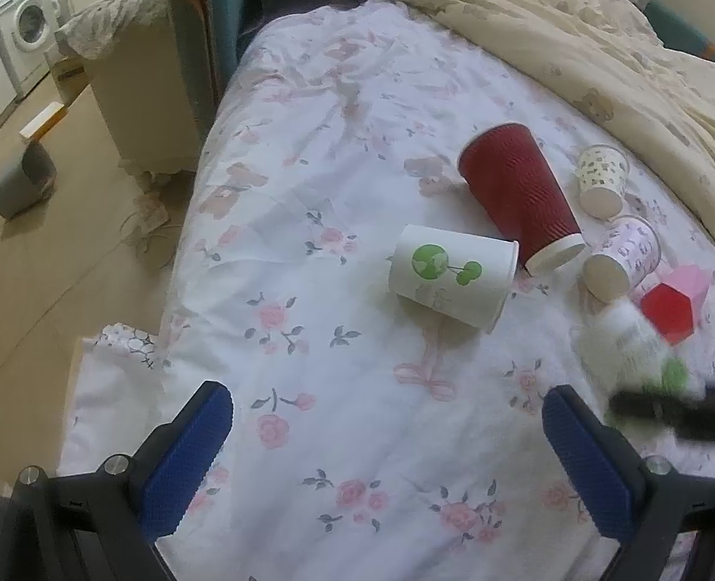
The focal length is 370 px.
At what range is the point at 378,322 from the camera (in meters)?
0.269

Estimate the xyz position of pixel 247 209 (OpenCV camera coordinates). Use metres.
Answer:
(-0.090, -0.065, 0.285)

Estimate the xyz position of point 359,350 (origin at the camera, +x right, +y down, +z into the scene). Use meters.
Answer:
(0.001, 0.042, 0.255)

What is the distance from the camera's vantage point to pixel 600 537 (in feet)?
0.585

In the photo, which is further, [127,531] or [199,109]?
[199,109]

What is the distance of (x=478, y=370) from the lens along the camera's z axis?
25.9cm

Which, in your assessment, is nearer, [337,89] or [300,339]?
[300,339]

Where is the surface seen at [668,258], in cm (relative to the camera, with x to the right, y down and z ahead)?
(37.8, -3.7, 32.8)

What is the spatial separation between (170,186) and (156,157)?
0.150m

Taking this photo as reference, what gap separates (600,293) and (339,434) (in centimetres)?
26.4

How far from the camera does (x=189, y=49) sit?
0.381m

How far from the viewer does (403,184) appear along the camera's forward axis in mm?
348

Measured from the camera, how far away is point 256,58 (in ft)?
1.382

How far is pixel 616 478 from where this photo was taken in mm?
59

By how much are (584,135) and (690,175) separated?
179 mm

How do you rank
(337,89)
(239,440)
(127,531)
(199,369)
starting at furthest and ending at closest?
1. (337,89)
2. (199,369)
3. (239,440)
4. (127,531)

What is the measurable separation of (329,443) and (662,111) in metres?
0.667

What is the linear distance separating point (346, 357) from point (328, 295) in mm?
52

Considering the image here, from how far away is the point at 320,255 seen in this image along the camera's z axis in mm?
295

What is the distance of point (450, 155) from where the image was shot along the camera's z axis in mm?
379

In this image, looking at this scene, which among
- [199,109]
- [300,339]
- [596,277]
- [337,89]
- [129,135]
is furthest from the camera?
[129,135]

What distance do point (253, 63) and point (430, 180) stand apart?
301 mm

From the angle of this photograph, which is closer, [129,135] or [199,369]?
[199,369]
